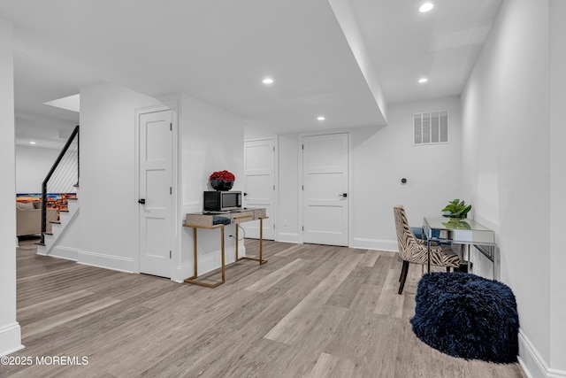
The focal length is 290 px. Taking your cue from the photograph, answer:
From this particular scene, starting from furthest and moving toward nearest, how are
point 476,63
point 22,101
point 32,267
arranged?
point 22,101, point 32,267, point 476,63

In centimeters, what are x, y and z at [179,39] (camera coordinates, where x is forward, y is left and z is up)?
(226, 81, 117)

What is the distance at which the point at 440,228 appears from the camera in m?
2.60

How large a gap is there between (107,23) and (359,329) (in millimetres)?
2961

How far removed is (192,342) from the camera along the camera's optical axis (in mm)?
2117

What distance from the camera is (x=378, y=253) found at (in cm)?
503

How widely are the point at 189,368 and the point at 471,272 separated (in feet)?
11.4

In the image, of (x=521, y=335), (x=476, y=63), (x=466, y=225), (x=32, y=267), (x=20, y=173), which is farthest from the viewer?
(x=20, y=173)

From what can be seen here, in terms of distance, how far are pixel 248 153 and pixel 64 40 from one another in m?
4.39

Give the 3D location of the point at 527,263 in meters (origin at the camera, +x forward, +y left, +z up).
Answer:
(1.77, -1.50, -0.46)

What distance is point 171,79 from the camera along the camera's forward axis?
3064mm

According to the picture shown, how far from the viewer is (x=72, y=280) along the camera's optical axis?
11.6 feet

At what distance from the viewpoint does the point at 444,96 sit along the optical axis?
4754 millimetres

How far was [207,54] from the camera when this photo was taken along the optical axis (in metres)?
2.52

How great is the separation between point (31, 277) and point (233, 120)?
3356 mm

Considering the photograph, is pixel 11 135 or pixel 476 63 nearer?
pixel 11 135

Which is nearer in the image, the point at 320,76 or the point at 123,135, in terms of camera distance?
the point at 320,76

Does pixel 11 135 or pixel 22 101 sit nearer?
pixel 11 135

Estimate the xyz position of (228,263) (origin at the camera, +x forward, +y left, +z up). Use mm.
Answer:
(4316, 813, -1110)

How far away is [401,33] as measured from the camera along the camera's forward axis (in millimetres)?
2865

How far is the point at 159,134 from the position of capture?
3670 mm

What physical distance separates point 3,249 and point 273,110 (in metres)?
3.33

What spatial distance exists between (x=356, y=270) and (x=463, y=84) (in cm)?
310
